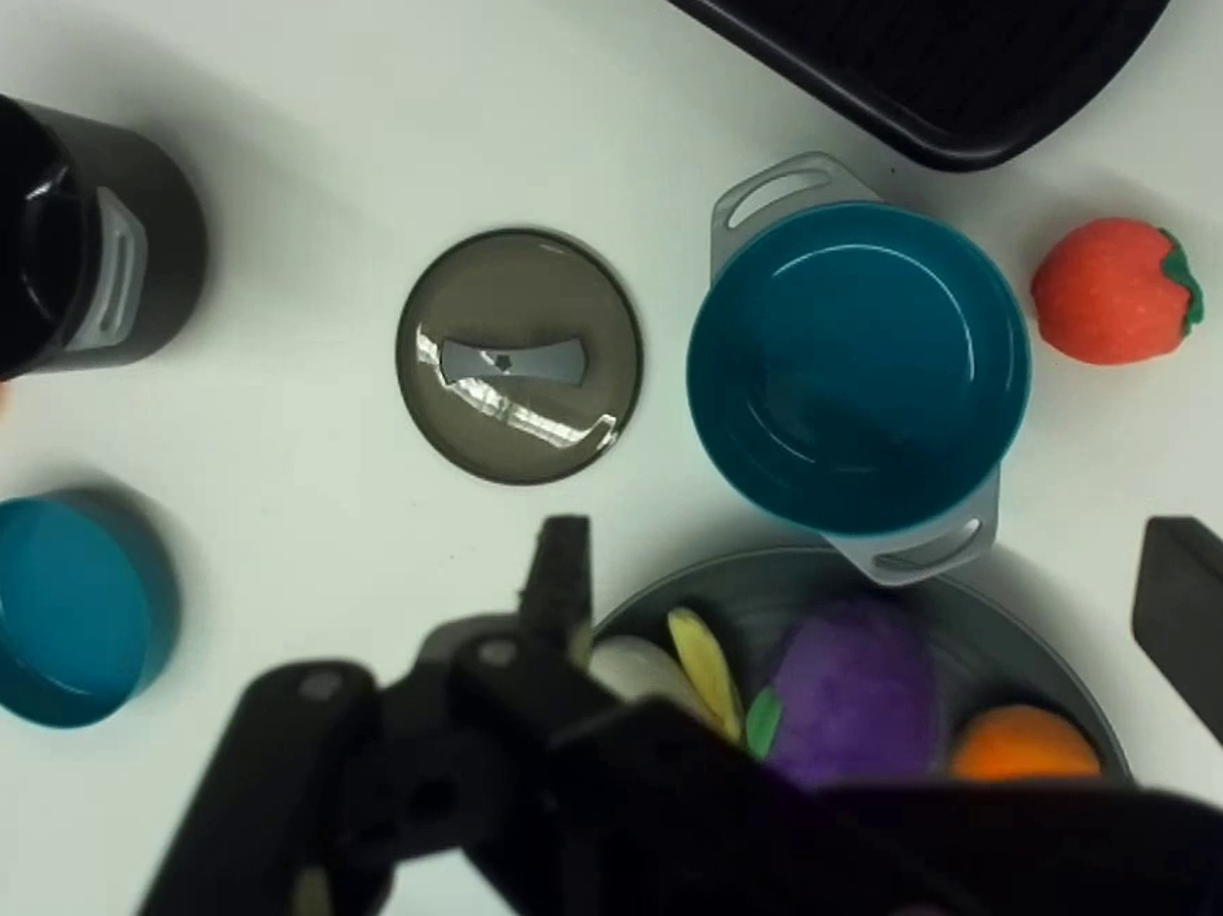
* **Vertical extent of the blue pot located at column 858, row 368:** 9.2 centimeters.
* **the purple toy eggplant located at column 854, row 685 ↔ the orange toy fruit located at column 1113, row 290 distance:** 16.6 centimeters.
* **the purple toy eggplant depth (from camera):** 36.7 centimeters.
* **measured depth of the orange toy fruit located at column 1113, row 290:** 35.1 centimeters.
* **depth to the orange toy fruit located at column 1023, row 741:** 38.7 centimeters.
